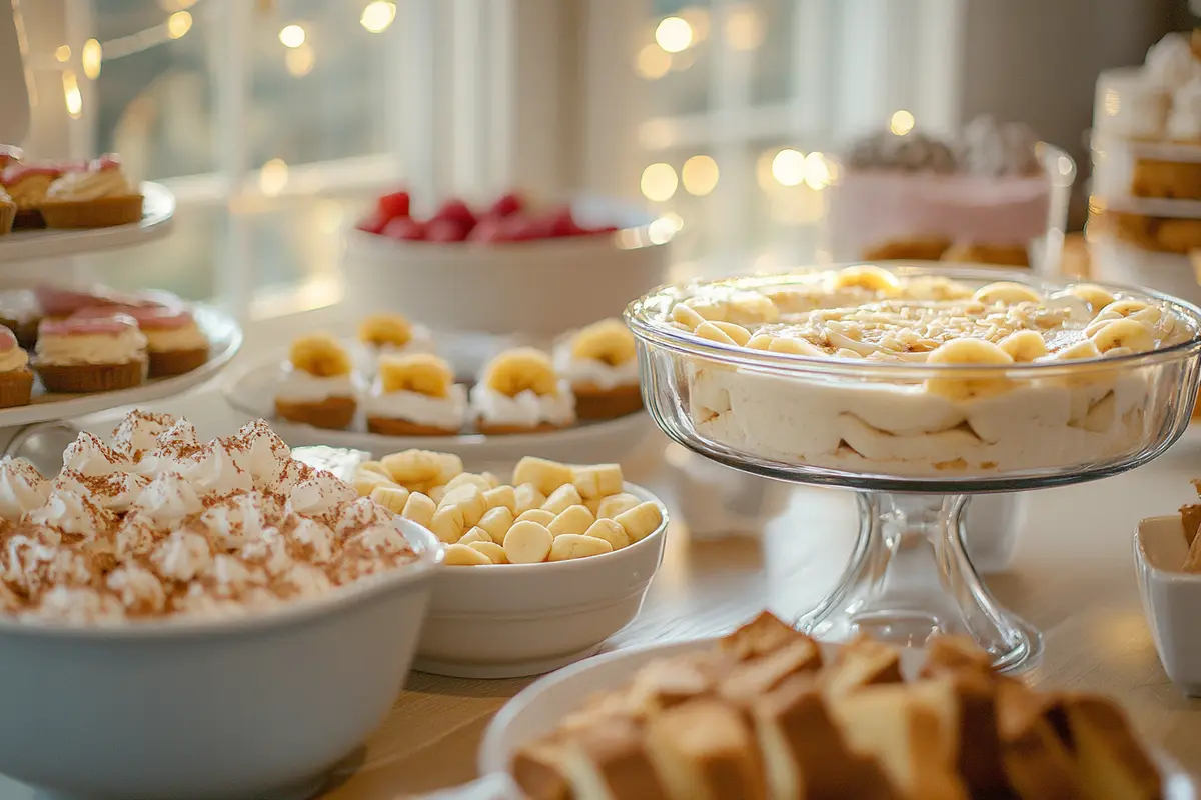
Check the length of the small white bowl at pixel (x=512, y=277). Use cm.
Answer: 18.7 cm
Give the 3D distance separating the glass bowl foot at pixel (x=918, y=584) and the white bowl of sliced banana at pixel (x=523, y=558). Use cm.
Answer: 18.9 cm
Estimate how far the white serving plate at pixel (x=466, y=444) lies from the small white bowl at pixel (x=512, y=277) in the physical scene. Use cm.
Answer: 18.2 cm
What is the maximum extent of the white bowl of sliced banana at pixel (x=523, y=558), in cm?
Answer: 13.1 cm
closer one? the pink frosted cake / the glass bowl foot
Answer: The glass bowl foot
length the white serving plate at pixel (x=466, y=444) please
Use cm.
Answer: 20.9 cm
